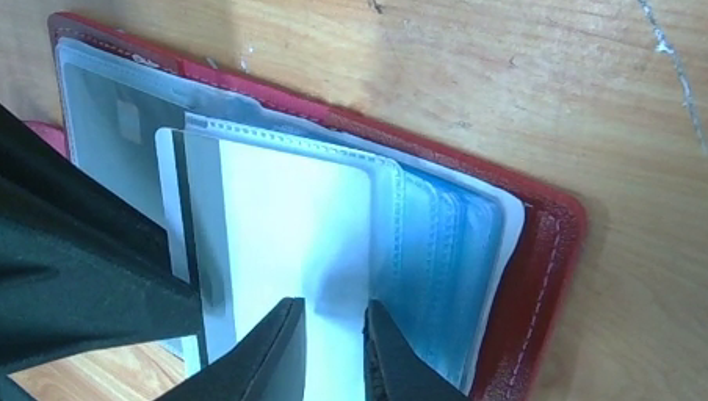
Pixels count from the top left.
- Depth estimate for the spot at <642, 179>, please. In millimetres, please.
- Looks like 109 mm.
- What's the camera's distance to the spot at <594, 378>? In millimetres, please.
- I'd estimate 129 mm.
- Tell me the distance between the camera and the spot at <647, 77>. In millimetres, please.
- The camera is 103 mm from the spot at <647, 77>.
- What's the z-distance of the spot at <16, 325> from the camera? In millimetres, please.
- Roughly 156 mm from the viewpoint.
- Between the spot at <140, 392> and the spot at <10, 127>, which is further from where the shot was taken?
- The spot at <140, 392>, I'd say.
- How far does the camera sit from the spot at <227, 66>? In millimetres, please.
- Roughly 161 mm.
